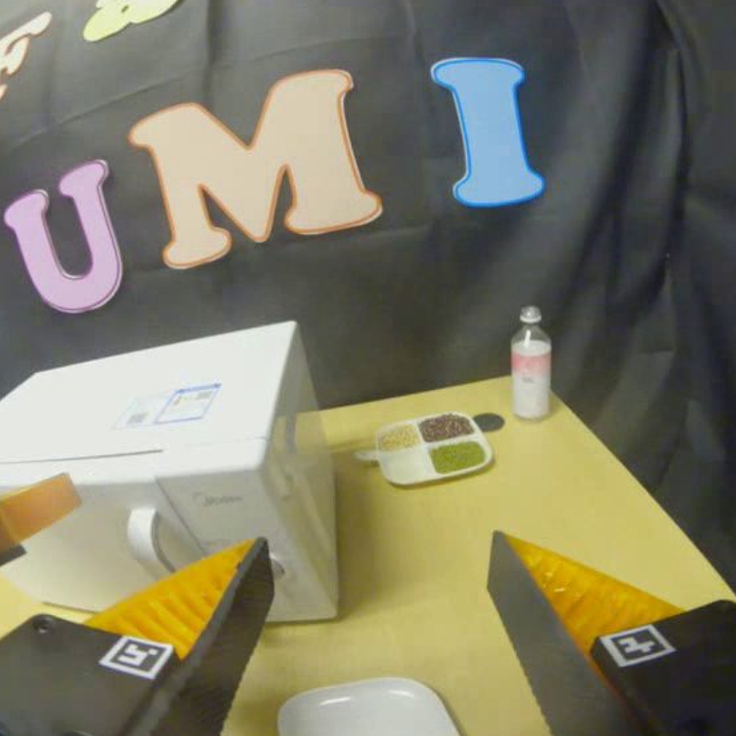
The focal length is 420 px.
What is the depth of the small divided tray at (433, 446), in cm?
62.3
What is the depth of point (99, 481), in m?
0.250
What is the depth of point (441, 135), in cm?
55.1
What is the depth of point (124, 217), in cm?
58.3
